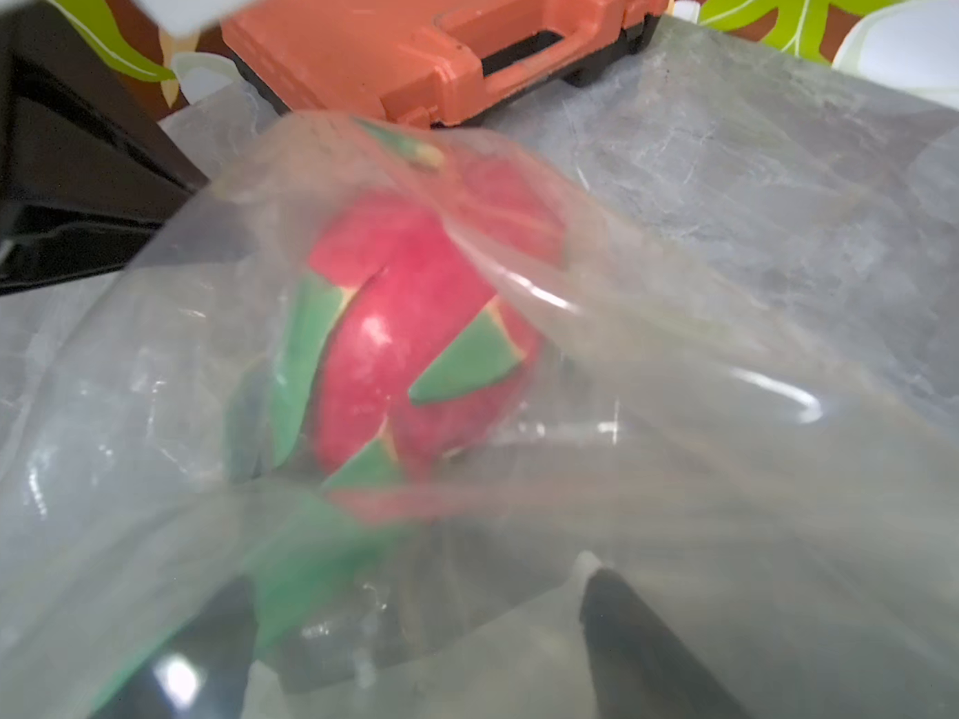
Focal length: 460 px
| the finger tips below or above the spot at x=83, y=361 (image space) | below |
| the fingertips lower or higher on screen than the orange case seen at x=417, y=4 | lower |
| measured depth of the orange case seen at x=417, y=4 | 28.8 cm |
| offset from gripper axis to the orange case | 0.3 cm to the left / 13.0 cm up |
